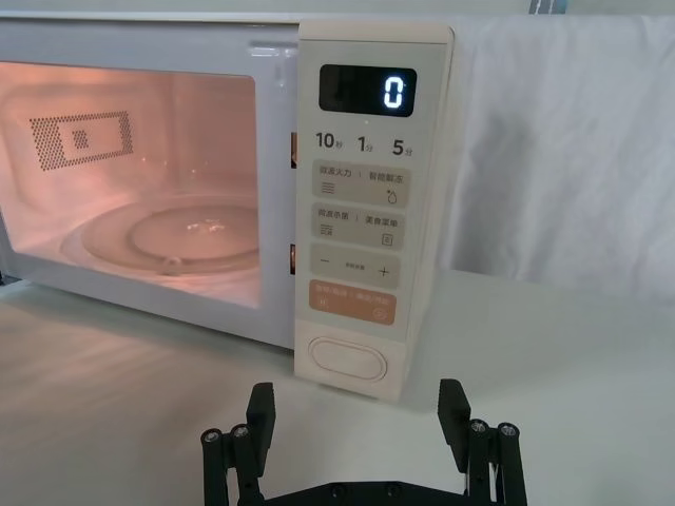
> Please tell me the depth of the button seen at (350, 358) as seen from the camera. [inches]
The button seen at (350, 358) sits about 11.4 inches away.
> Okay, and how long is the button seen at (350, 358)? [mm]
It comes to about 56 millimeters.
